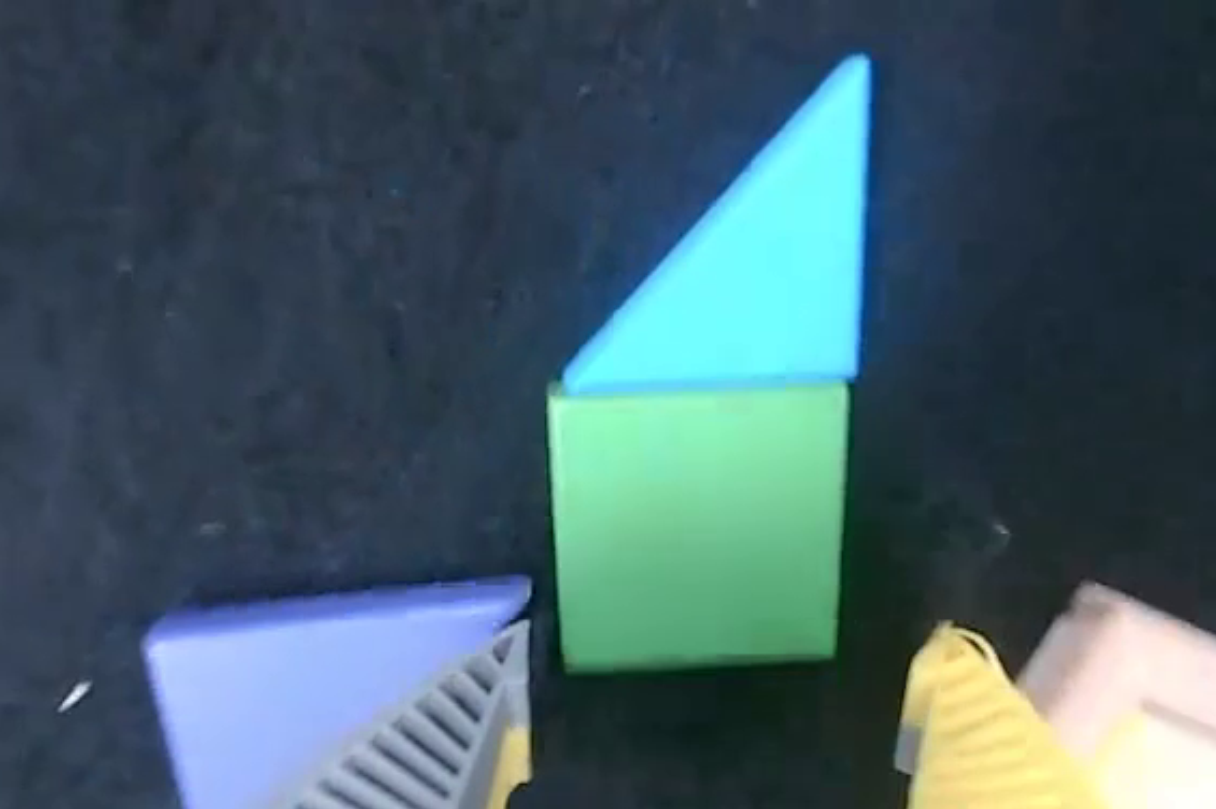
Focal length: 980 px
> What is the direct line distance between the blue triangle at (754, 300) and the green square at (696, 500)? (in inches) Round it.
The segment joining the blue triangle at (754, 300) and the green square at (696, 500) has a length of 1 inch.
> Estimate depth: the blue triangle at (754, 300). (in inches) Round it.
The camera sees the blue triangle at (754, 300) at a depth of 4 inches.
> Let me know the depth of the green square. (in inches) Round it.
Looking through the camera, the green square is about 5 inches away.
